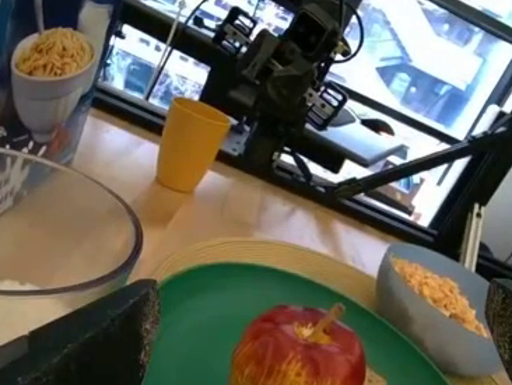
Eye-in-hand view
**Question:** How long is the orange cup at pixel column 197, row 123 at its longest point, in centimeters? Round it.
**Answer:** approx. 12cm

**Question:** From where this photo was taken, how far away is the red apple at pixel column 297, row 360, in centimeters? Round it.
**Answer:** approx. 24cm

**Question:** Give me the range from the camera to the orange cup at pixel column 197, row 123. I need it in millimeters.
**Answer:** approx. 535mm

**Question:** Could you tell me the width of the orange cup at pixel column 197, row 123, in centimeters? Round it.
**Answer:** approx. 7cm

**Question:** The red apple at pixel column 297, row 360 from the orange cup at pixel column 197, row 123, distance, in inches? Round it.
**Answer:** approx. 14in

